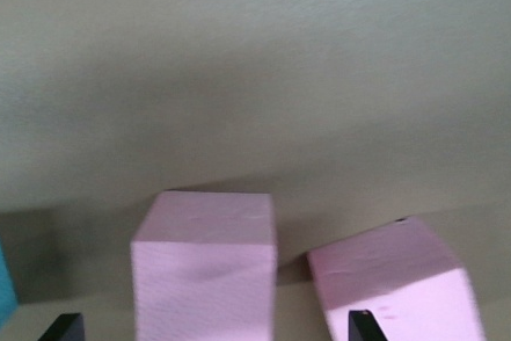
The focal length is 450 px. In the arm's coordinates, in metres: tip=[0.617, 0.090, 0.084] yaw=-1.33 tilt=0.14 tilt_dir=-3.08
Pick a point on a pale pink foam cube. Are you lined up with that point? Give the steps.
Pale pink foam cube: at (206, 274)
Going straight down, the gripper lands at: (222, 280)
Error right in the picture ≈ -0.007 m
Error up in the picture ≈ 0.003 m
Picture right, in the arm's axes = (cos(yaw), sin(yaw)) = (cos(-1.33), sin(-1.33)) = (0.238, -0.971)
Picture up, in the arm's axes = (-sin(yaw), cos(yaw)) = (0.971, 0.238)
Move = error right × picture right + error up × picture up = -0.007 × (0.238, -0.971) + 0.003 × (0.971, 0.238) = (0.001, 0.008) m
Target = tip + move = (0.617, 0.090) + (0.001, 0.008) = (0.618, 0.098) m
Length of the move = √(0.001² + 0.008²) = 0.008 m
Lined up (within 0.02 m)? 0.008 < 0.02, so yes
